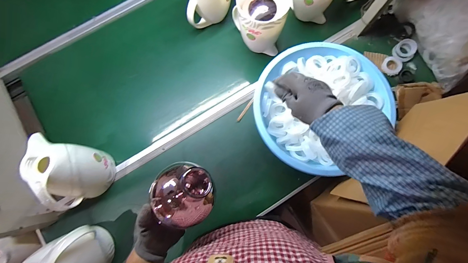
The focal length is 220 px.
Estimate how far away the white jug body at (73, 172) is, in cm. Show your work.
Edge pixels: (21, 160), (110, 186)
Physical size ≈ 25.6 cm
Apparent size = √((110 - 21)² + (186 - 160)²) = 93 px
Distance = focal length × physical size / apparent size = 220 × 25.6 / 93 = 60.6 cm
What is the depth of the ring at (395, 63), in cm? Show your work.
Edge pixels: (383, 60), (399, 71)
Physical size ≈ 6.9 cm
Apparent size = √((399 - 383)² + (71 - 60)²) = 19 px
Distance = focal length × physical size / apparent size = 220 × 6.9 / 19 = 79.9 cm
